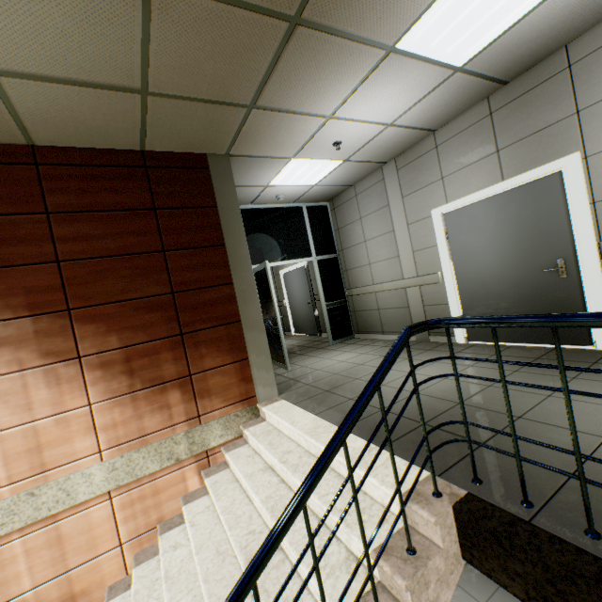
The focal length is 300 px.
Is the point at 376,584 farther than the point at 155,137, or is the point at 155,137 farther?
the point at 155,137

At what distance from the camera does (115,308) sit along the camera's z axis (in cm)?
327

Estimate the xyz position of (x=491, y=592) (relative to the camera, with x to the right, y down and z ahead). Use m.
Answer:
(2.77, 4.23, 4.37)

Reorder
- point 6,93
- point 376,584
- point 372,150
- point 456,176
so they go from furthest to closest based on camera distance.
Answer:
point 372,150 > point 456,176 > point 6,93 > point 376,584

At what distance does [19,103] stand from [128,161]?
102 cm

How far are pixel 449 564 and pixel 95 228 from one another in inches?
160

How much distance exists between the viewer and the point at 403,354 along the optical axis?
4891 mm

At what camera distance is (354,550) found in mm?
1858

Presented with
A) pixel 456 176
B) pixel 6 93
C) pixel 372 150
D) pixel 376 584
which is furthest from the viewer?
pixel 372 150

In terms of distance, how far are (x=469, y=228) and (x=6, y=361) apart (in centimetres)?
570

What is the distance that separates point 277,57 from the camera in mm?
2570

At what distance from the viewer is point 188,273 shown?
12.0ft

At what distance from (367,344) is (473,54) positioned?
15.2 ft

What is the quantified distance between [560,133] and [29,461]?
6447 mm

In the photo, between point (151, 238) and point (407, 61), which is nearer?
point (407, 61)

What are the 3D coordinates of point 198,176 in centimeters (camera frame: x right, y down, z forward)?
(-129, -158, 381)

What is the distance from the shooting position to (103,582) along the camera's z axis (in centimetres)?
305

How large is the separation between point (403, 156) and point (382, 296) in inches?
103

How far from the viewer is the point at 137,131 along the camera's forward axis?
314 cm

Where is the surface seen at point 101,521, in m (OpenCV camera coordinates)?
(-2.04, 2.25, 3.07)

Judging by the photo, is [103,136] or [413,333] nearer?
[413,333]

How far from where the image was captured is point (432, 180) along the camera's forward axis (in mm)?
4781

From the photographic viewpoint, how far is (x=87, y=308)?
10.4ft
